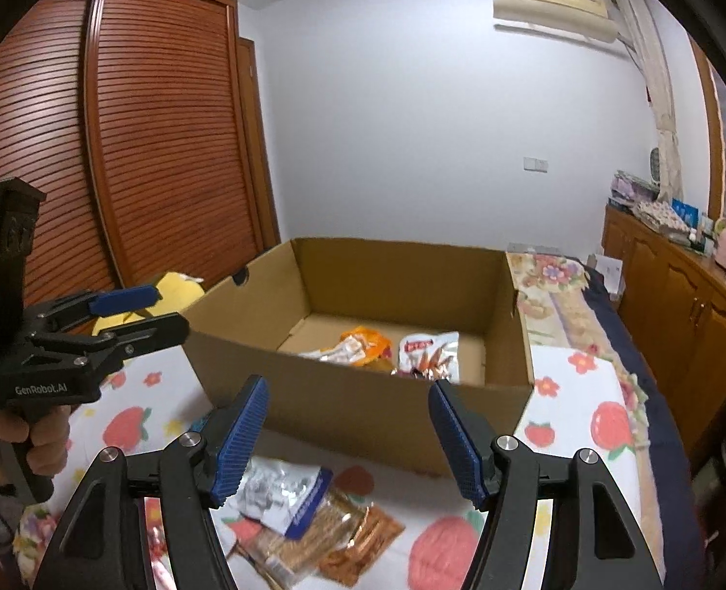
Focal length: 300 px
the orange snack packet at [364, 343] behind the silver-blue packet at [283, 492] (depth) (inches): 7.2
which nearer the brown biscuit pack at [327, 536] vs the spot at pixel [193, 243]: brown biscuit pack at [327, 536]
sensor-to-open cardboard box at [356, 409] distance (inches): 7.9
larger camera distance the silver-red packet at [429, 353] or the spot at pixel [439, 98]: spot at pixel [439, 98]
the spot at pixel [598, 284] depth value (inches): 39.1
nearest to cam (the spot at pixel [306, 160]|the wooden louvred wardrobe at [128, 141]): wooden louvred wardrobe at [128, 141]
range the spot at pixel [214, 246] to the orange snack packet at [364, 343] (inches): 36.0
